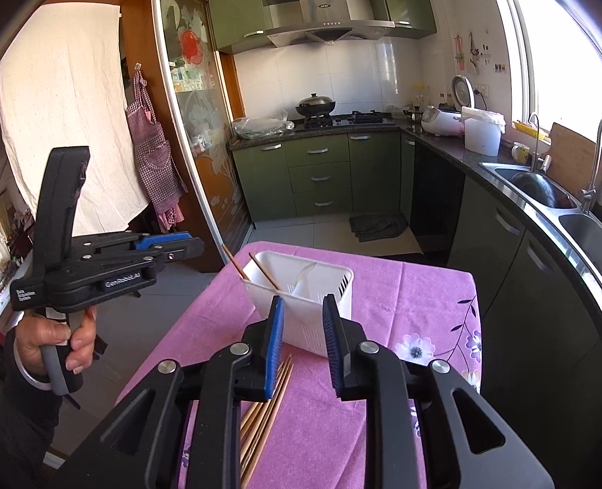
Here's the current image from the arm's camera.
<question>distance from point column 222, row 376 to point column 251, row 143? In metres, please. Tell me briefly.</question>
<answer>It's about 1.78m.</answer>
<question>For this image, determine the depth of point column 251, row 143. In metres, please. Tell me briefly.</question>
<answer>Depth: 1.62m.</answer>
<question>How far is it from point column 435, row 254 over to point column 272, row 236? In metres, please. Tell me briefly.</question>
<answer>Around 1.28m, point to point.</answer>
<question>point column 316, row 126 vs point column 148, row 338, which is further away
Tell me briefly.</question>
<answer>Point column 316, row 126 is the more distant one.</answer>
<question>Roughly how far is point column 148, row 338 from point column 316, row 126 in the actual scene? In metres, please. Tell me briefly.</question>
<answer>approx 1.94m</answer>
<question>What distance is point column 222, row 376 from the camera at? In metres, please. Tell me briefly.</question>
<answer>Depth: 0.06m.</answer>
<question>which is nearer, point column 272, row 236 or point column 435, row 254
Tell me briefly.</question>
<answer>It's point column 435, row 254.</answer>
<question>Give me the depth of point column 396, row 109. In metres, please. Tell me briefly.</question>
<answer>It's 1.76m away.</answer>
